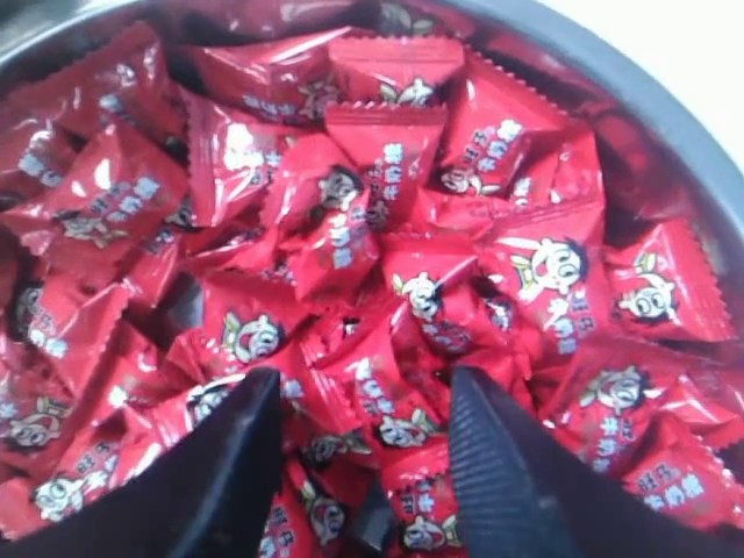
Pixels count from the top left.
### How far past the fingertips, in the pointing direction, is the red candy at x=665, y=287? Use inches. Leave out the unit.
0.9

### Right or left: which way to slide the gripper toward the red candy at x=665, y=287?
right

